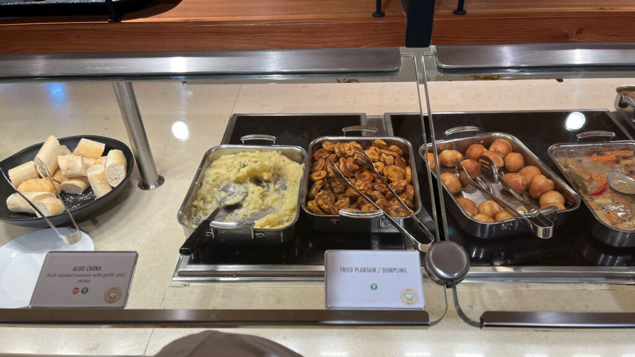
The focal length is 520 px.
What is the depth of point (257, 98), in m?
1.55
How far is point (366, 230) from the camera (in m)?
1.14
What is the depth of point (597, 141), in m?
1.33
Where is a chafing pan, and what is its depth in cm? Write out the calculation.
Location: (480, 197)
Edges: (419, 154), (569, 214)
Size in the image = √((569 − 419)² + (214 − 154)²) = 162 px
Actual size ≈ 36.2 cm
Distance from the camera = focal length × actual size ÷ size in the image = 520 × 36.2 ÷ 162 = 116.2 cm
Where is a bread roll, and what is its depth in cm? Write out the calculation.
Location: (23, 203)
Edges: (7, 206), (54, 194)
Size in the image = √((54 − 7)² + (206 − 194)²) = 49 px
Actual size ≈ 11.3 cm
Distance from the camera = focal length × actual size ÷ size in the image = 520 × 11.3 ÷ 49 = 119.9 cm
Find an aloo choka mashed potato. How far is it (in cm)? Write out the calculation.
Location: (259, 185)
Edges: (198, 190), (298, 185)
Size in the image = √((298 − 198)² + (190 − 185)²) = 100 px
Actual size ≈ 24.4 cm
Distance from the camera = focal length × actual size ÷ size in the image = 520 × 24.4 ÷ 100 = 126.9 cm
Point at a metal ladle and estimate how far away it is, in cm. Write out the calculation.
Location: (224, 202)
Edges: (181, 253), (240, 184)
Size in the image = √((240 − 181)² + (253 − 184)²) = 91 px
Actual size ≈ 21.0 cm
Distance from the camera = focal length × actual size ÷ size in the image = 520 × 21.0 ÷ 91 = 120.0 cm
